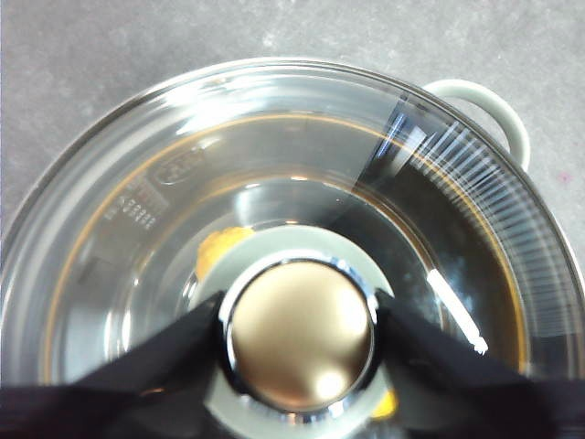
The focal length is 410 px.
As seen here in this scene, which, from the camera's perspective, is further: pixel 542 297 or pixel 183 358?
pixel 542 297

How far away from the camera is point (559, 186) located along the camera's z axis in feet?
1.13

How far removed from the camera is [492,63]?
366 millimetres

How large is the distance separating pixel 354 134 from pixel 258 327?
11.1cm

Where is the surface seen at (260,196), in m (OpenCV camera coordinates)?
(-0.018, -0.012, 0.199)

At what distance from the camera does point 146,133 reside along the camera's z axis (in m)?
0.17

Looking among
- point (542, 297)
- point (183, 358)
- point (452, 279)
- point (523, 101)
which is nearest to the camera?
point (183, 358)

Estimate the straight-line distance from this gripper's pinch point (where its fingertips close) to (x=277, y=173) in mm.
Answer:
82

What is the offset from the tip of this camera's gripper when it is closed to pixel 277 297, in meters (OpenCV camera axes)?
(-0.006, -0.007, -0.025)

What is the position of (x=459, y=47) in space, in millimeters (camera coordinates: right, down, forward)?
(141, -152, 368)

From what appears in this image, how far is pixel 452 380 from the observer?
0.08 metres

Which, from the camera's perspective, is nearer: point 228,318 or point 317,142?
point 228,318

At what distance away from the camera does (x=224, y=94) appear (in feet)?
0.57

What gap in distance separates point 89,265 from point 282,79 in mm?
113

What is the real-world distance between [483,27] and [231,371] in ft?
1.26

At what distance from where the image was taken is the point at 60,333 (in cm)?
16.9

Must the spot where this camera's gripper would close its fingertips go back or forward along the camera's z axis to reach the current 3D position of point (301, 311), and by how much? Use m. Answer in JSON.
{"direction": "back", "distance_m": 0.026}

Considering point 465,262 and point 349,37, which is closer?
point 465,262

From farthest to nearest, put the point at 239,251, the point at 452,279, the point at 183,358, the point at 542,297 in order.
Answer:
1. the point at 452,279
2. the point at 542,297
3. the point at 239,251
4. the point at 183,358

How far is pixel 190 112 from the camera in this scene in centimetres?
17.4

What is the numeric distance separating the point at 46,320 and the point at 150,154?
78 mm

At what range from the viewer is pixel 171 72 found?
345 millimetres

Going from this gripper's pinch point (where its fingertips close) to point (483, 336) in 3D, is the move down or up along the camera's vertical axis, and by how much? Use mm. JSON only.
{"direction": "down", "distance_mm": 26}

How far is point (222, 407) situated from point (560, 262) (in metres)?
0.15

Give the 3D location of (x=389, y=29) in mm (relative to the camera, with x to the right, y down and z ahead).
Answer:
(80, -168, 368)

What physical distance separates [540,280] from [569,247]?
0.058 feet

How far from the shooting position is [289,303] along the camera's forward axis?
107mm
